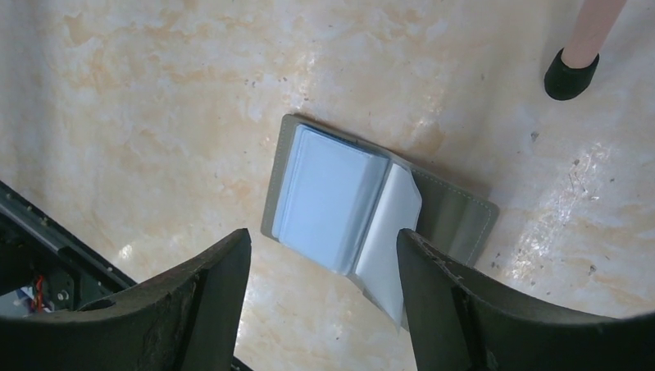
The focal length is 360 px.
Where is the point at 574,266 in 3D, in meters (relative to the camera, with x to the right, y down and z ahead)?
(0.145, 0.047, 0.204)

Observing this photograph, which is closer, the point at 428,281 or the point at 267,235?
the point at 428,281

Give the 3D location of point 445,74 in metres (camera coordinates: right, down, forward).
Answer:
(0.070, -0.066, 0.209)

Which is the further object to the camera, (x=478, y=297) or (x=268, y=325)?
(x=268, y=325)

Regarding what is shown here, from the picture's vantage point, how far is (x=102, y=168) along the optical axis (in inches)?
14.95

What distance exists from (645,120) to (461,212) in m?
0.103

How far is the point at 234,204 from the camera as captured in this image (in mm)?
309

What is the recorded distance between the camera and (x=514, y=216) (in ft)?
0.694

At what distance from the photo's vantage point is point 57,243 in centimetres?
45.9

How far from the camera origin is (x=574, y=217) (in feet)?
0.649

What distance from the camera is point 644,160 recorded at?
0.582ft

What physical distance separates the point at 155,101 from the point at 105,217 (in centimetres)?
16.8

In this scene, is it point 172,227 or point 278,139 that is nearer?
point 278,139

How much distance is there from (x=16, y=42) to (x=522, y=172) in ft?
1.685

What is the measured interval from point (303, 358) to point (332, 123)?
0.695ft

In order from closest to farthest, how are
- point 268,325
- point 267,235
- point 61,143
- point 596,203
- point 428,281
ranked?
point 428,281 < point 596,203 < point 267,235 < point 268,325 < point 61,143

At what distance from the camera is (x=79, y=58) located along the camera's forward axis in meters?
0.352

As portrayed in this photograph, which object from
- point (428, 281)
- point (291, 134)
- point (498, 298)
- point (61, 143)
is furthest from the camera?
point (61, 143)

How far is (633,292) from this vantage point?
0.194m

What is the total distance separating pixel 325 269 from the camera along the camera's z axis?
0.928 ft

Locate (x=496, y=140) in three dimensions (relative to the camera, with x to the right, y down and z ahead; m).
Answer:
(0.099, -0.026, 0.206)

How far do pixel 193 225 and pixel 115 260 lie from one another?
0.149 meters

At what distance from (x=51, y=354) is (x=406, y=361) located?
10.62 inches
